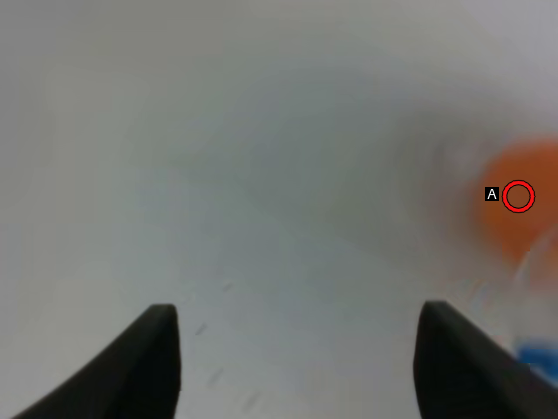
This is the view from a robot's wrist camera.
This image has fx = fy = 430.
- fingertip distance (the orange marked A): 10.6 inches
